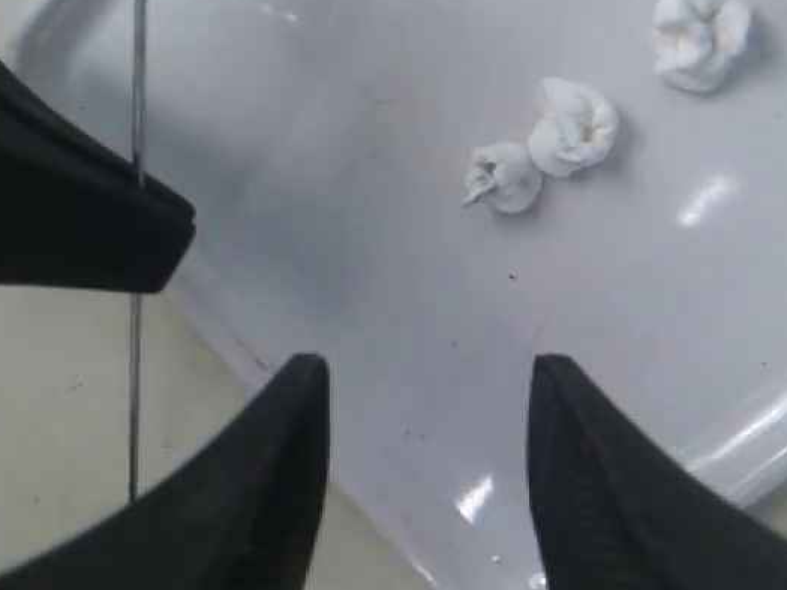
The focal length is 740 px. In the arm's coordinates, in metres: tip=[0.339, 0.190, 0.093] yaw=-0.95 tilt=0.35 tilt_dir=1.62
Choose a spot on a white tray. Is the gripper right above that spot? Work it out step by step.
White tray: at (405, 32)
Spot straight below the gripper: (530, 267)
Error right in the image ≈ -0.041 m
Error up in the image ≈ 0.067 m
Image right, in the arm's axes = (cos(yaw), sin(yaw)) = (cos(-0.95), sin(-0.95)) = (0.582, -0.813)
Image up, in the arm's axes = (-sin(yaw), cos(yaw)) = (0.813, 0.582)
Move = error right * image right + error up * image up = -0.041 * (0.582, -0.813) + 0.067 * (0.813, 0.582) = (0.031, 0.072) m
Goal = tip + move = (0.339, 0.190) + (0.031, 0.072) = (0.370, 0.262) m
Length of the move = sqrt(0.031^2 + 0.072^2) = 0.078 m
Lined up (within 0.02 m)? 0.078 >= 0.02, so no
